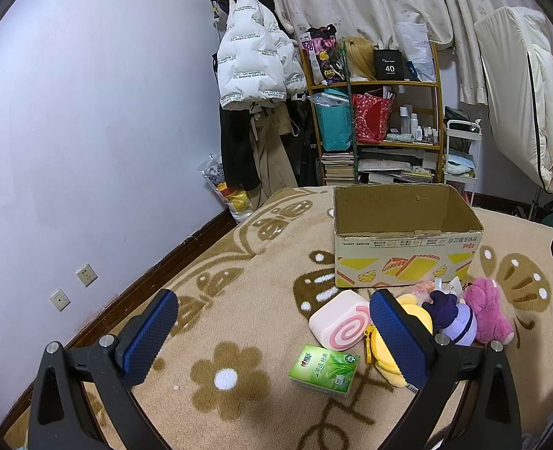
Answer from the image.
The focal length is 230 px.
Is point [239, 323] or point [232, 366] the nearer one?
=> Point [232, 366]
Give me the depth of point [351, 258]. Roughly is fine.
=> Approximately 307 millimeters
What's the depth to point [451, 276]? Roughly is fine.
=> Approximately 295 millimeters
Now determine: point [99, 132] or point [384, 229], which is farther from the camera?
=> Point [99, 132]
